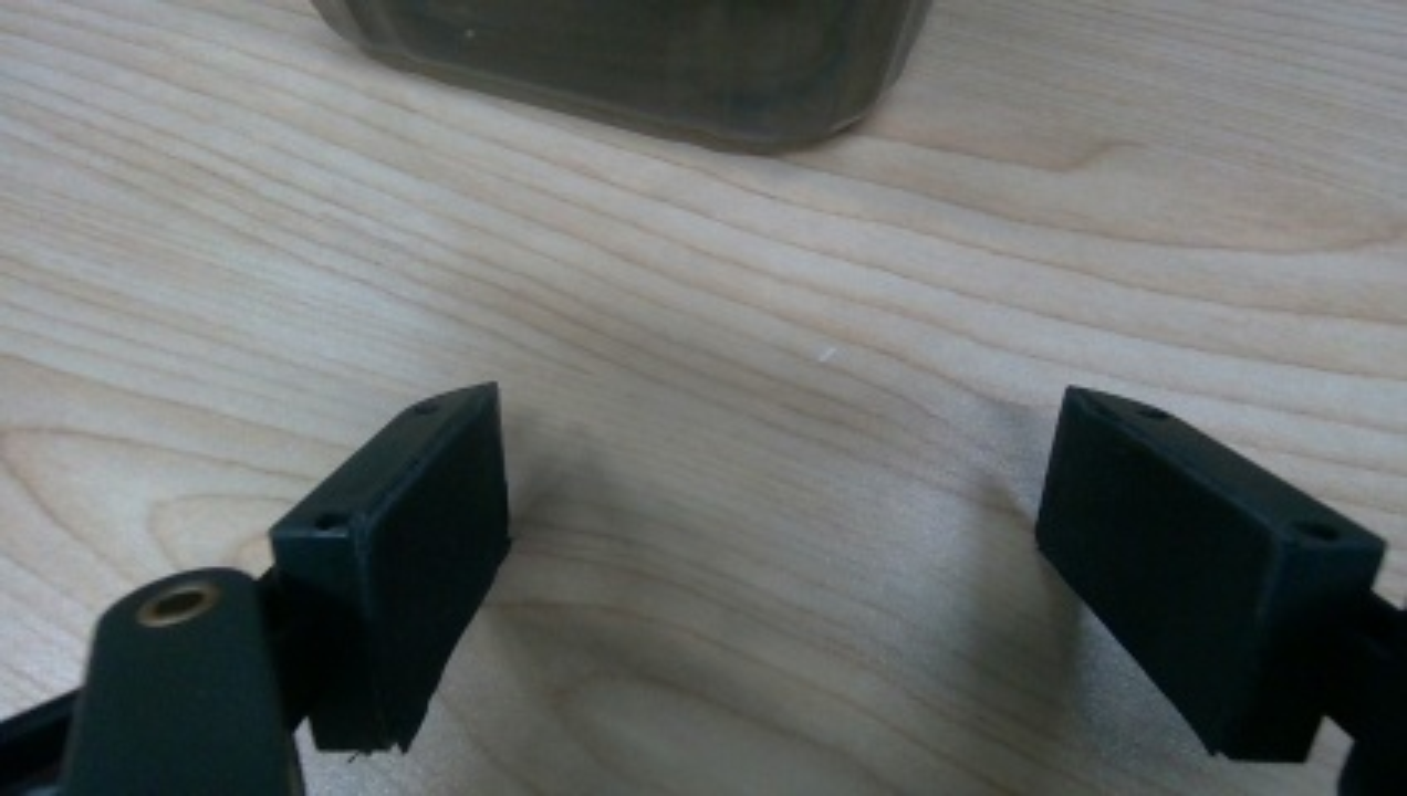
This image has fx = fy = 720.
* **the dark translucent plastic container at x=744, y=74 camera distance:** 5.2 inches.
